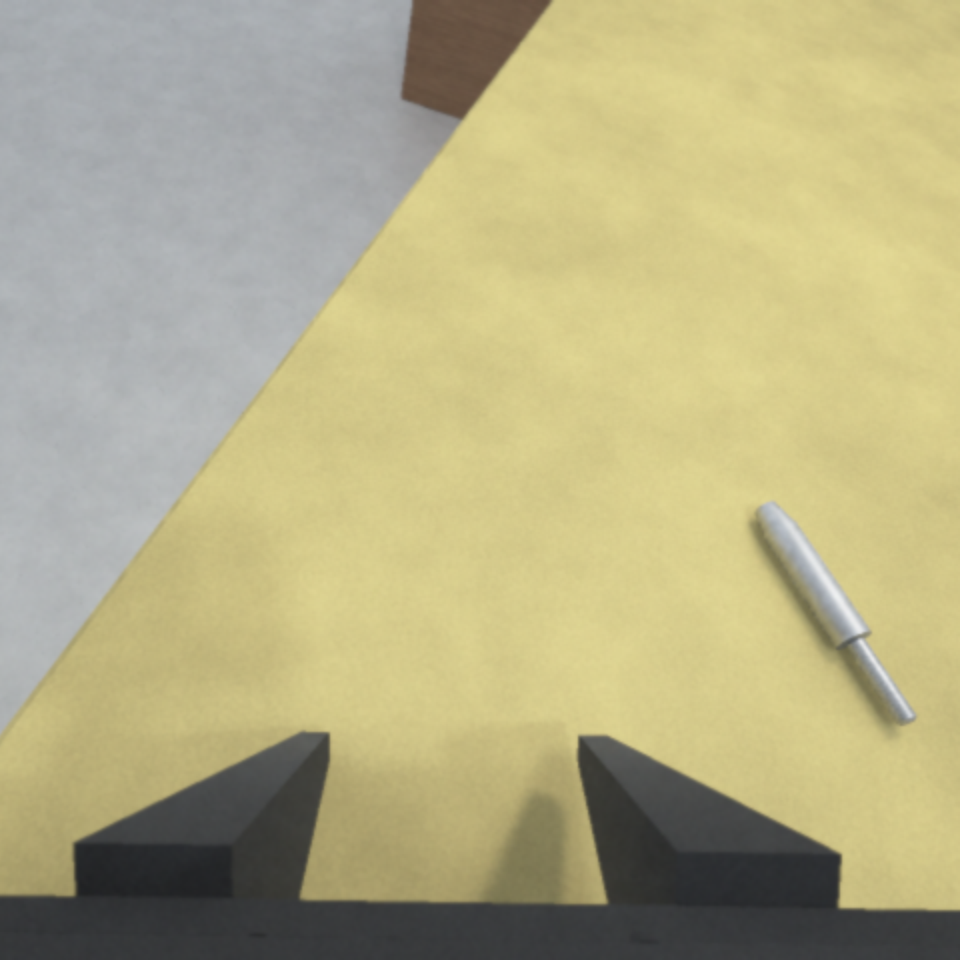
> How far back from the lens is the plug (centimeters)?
16 cm
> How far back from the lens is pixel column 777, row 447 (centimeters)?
20 cm
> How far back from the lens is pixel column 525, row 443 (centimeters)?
19 cm
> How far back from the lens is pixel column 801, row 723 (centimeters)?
15 cm
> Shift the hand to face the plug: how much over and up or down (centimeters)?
8 cm to the right, 2 cm up
